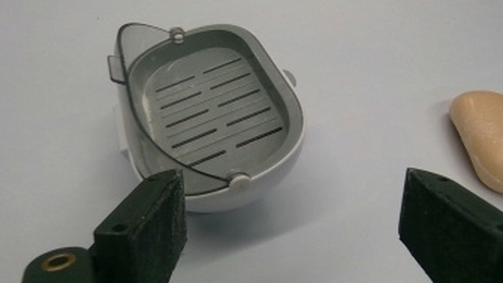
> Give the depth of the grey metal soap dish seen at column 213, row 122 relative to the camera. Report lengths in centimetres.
I'd estimate 17.8 centimetres.
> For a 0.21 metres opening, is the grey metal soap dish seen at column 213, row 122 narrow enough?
yes
